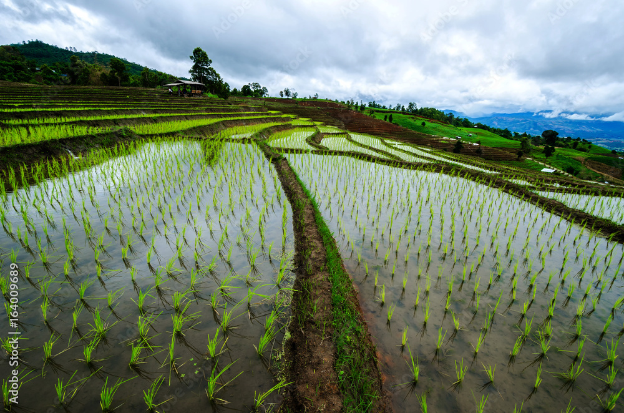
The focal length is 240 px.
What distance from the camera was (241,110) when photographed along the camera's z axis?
22266 millimetres

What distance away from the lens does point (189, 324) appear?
1.97 m

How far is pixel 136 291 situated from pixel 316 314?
171cm

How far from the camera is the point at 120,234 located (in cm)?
305

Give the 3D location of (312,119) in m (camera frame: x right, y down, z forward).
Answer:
(0.04, -10.58, 28.61)

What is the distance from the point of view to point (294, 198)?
4.73 meters

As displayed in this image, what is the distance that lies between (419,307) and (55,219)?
4778 mm

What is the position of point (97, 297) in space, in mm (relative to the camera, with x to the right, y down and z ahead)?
(-1914, 811, 2102)

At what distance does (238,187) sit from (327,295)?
3.52 m

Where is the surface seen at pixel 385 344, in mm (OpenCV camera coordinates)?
(617, 1163, 1979)

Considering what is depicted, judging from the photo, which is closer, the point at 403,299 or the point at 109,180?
the point at 403,299

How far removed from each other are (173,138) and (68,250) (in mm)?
7145

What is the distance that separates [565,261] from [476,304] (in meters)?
1.95

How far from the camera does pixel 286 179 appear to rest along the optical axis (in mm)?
5820

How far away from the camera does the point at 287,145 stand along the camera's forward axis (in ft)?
34.0

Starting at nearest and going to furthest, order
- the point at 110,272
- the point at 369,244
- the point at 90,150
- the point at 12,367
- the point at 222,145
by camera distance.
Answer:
1. the point at 12,367
2. the point at 110,272
3. the point at 369,244
4. the point at 90,150
5. the point at 222,145

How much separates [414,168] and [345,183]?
3.54m

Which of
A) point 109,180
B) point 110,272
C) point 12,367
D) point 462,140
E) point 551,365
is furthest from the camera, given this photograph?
point 462,140

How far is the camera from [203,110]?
18.0 meters

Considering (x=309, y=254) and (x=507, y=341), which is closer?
(x=507, y=341)

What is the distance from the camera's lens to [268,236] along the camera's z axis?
11.3 feet

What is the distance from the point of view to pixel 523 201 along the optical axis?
5.63 m

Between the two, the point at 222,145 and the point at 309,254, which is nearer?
the point at 309,254
